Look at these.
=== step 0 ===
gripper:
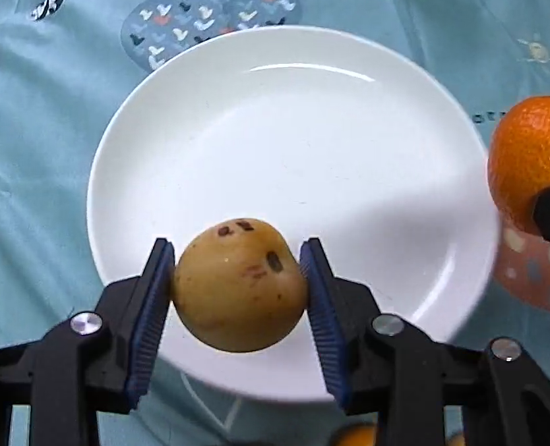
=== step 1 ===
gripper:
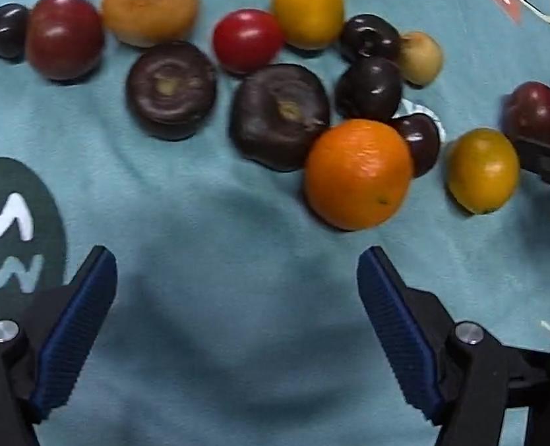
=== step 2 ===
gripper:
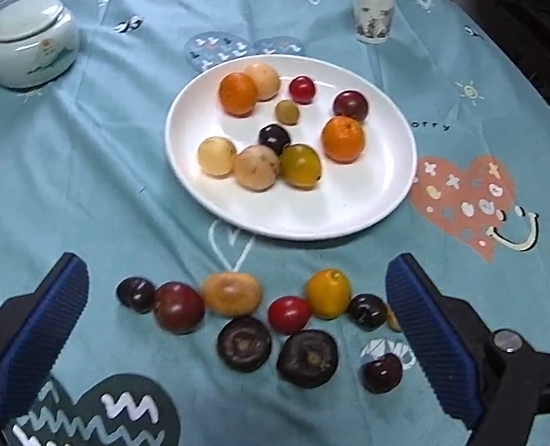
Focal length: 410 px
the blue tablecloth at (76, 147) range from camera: 380 mm
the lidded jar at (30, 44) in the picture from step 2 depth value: 379 mm
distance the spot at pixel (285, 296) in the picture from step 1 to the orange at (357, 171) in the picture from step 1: 58 mm
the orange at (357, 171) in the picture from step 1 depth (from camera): 143 mm
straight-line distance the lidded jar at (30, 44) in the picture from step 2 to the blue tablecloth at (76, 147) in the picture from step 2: 151 mm
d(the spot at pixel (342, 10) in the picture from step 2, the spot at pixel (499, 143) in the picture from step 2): 331 mm
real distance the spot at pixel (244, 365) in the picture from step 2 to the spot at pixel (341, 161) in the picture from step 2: 226 mm
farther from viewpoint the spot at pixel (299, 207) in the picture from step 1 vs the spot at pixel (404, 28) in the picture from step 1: the spot at pixel (404, 28) in the picture from step 1
